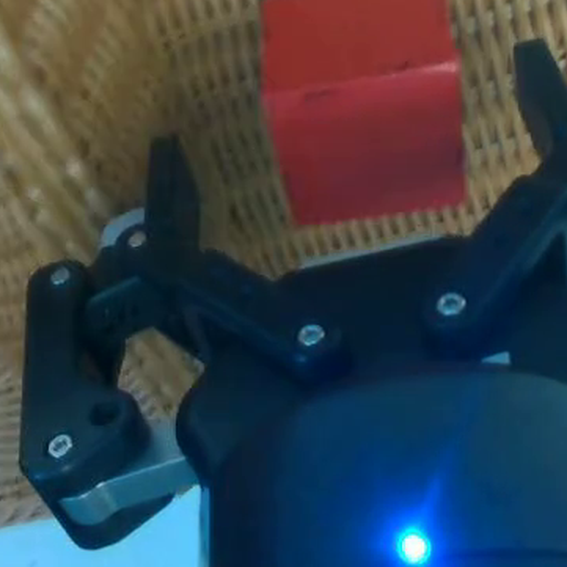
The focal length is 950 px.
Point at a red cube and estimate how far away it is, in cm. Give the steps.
Location: (360, 84)
Endpoints: (268, 117), (459, 81)
Span in the image = sqrt((459 - 268)**2 + (117 - 81)**2) = 194 px
True span ~ 4.9 cm
Distance = focal length * true span / span in the image = 950 * 4.9 / 194 = 24.0 cm
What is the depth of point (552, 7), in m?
0.289
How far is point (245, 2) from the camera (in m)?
0.284
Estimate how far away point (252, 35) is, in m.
0.292
